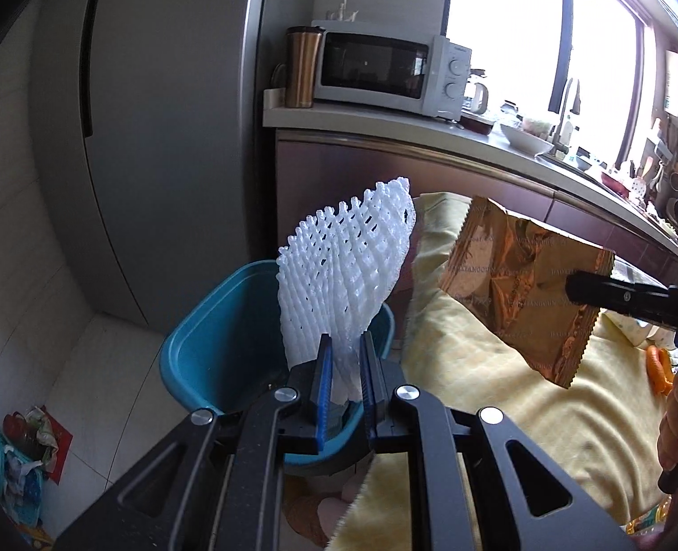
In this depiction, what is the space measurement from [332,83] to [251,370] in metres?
0.715

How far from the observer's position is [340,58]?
22.38 inches

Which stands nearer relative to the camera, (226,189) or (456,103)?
(226,189)

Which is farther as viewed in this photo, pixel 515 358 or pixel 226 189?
pixel 226 189

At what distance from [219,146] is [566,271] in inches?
22.49

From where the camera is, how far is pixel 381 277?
0.117m

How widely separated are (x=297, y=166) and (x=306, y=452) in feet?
1.990

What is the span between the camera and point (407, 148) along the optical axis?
536 mm

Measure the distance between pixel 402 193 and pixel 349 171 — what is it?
0.502 meters

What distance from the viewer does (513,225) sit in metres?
0.138

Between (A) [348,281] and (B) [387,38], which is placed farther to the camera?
(B) [387,38]

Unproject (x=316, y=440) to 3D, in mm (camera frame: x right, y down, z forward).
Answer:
(-6, 42, 61)

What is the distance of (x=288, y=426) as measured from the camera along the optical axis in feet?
0.213

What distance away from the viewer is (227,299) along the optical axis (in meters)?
0.291

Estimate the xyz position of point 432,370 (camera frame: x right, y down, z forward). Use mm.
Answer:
(64, 66, 174)

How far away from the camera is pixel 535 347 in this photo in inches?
5.21

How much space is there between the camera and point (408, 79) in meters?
0.571

